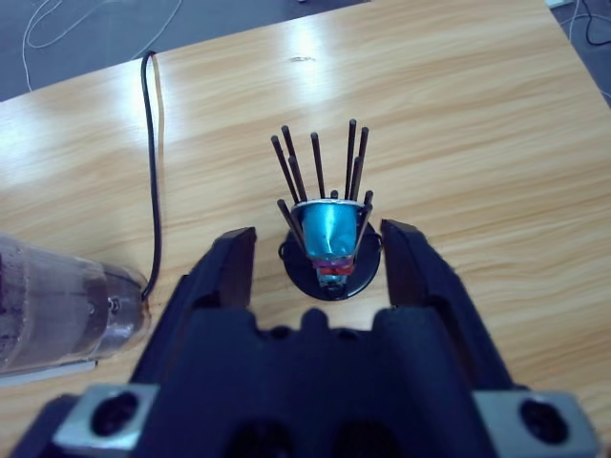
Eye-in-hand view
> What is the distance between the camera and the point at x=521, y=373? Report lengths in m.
0.285 m
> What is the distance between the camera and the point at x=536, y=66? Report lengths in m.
0.375 m
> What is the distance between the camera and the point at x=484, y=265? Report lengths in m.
0.314 m
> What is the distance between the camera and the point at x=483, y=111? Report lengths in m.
0.362 m
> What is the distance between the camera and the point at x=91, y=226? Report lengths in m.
0.357 m
